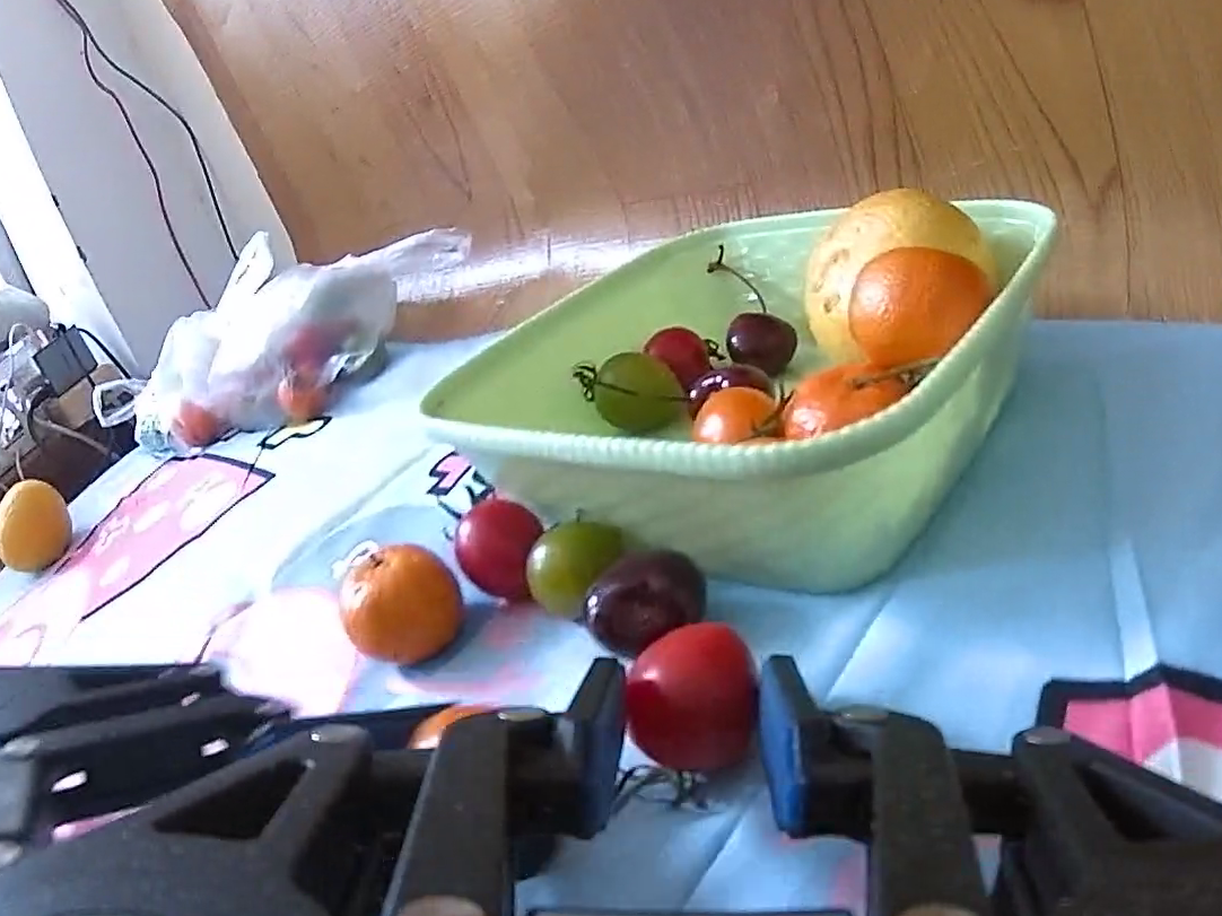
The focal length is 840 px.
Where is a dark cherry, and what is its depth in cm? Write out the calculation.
Location: (648, 593)
Edges: (589, 628), (698, 567)
Apparent size = √((698 − 589)² + (628 − 567)²) = 125 px
Actual size ≈ 3.0 cm
Distance from the camera = focal length × actual size / apparent size = 840 × 3.0 / 125 = 20.2 cm
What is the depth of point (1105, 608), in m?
0.17
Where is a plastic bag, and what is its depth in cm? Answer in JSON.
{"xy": [246, 364], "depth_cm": 48.1}
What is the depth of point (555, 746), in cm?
10.2
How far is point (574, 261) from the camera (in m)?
0.48
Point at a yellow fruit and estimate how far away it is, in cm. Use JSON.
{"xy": [33, 526], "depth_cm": 44.9}
